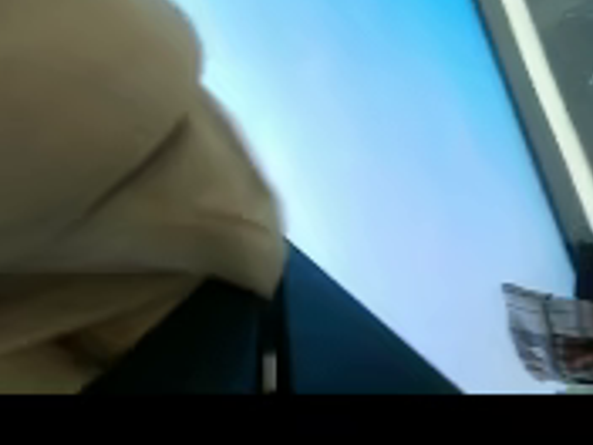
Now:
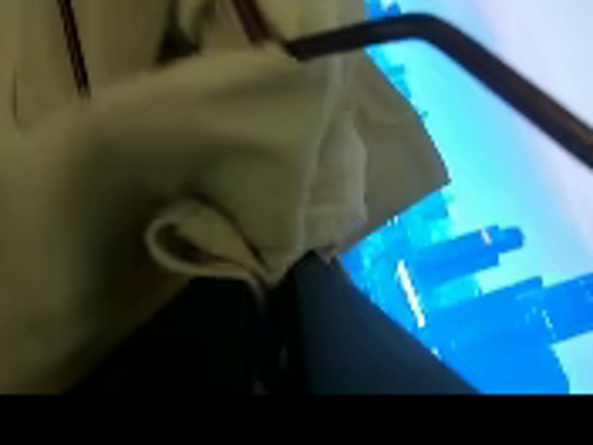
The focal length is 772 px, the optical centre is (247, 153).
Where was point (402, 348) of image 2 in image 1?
on the gripper
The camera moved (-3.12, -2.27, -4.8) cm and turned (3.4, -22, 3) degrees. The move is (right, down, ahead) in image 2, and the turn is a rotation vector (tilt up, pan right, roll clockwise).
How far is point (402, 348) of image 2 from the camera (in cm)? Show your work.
Same point in image 1: it moves with the camera, so can't triangulate
Depth ≈ 13.4 cm
